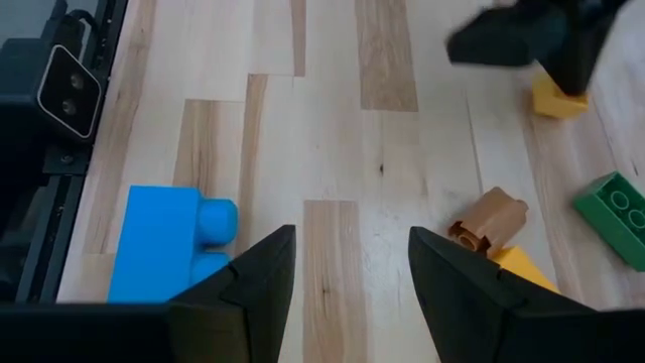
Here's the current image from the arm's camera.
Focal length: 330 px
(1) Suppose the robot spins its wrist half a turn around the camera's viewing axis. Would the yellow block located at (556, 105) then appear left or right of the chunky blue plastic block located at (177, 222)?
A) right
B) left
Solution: B
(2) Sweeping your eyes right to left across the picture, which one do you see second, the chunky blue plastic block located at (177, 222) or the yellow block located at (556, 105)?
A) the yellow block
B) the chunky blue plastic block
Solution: B
